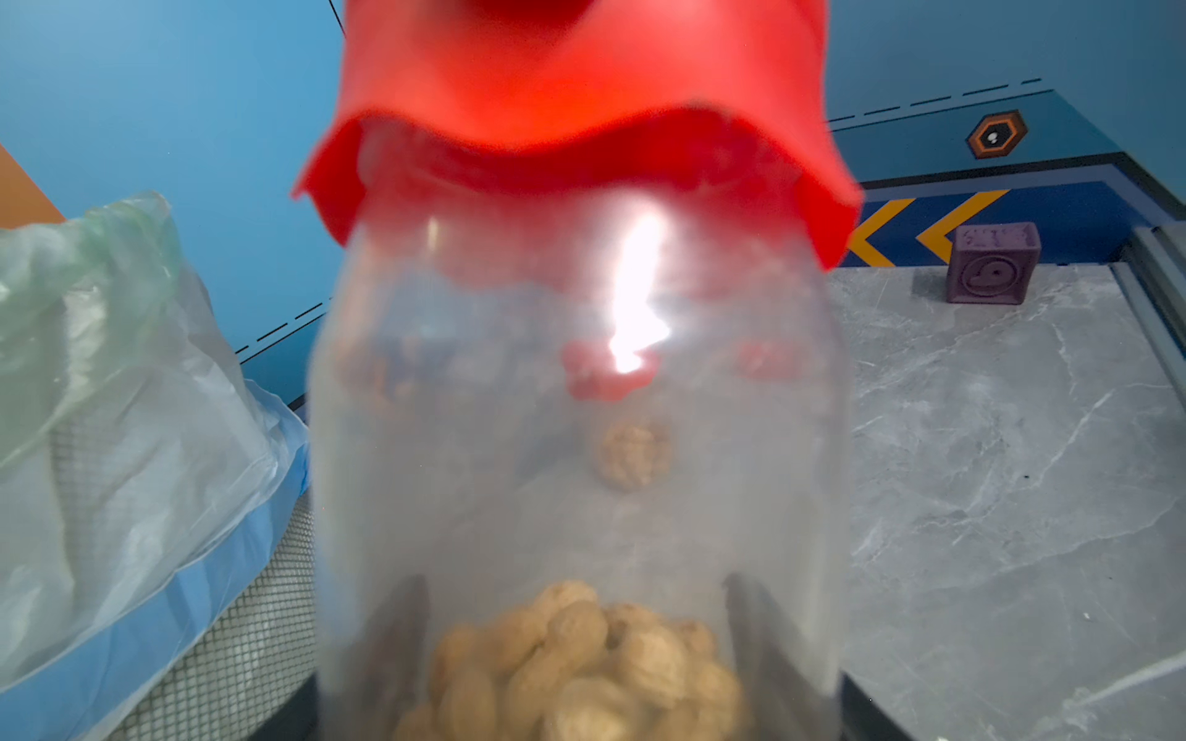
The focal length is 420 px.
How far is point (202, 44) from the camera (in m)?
0.406
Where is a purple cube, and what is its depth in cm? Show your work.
Pixel: (994, 251)
Endpoints: (993, 225), (993, 303)
Size in the image = 303 − 225 = 78 px
Actual size ≈ 7.2 cm
Depth = focal length × actual size / size in the image = 420 × 7.2 / 78 = 38.8 cm
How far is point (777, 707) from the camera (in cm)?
8.1
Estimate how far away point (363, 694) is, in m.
0.066
